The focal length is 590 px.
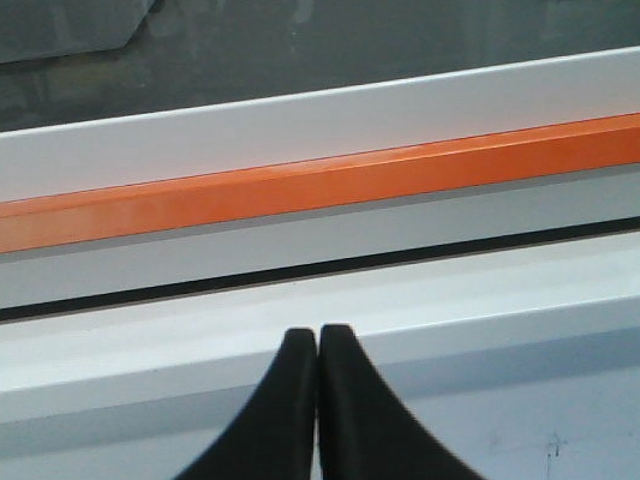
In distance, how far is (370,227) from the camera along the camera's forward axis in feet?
1.093

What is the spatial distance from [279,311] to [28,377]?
0.129 metres

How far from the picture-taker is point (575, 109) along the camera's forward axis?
324 mm

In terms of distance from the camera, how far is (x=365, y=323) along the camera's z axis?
301mm

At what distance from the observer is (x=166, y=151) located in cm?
31.1

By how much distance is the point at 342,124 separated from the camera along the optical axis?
314 mm

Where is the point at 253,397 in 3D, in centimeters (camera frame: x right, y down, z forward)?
(-1.0, 2.3, 8.8)

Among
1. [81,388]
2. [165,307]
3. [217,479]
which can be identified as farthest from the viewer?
[165,307]

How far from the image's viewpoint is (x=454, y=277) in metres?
0.327

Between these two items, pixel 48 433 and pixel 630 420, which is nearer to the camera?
pixel 48 433

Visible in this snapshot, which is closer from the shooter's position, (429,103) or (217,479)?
(217,479)

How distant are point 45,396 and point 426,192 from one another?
0.219 m

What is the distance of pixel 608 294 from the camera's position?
0.303 metres

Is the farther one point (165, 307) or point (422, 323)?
point (165, 307)

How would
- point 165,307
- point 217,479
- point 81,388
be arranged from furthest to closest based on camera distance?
point 165,307 → point 81,388 → point 217,479

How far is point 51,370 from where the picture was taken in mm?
303

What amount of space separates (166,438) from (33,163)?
0.528 ft

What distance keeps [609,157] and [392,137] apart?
0.374 feet

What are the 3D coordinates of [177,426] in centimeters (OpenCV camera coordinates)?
(-7.5, 9.9, 31.7)

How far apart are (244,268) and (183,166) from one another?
0.068m

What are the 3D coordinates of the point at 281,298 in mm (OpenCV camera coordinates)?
(-21, 32, 327)

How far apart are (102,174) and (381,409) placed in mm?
266

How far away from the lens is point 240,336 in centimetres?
30.6
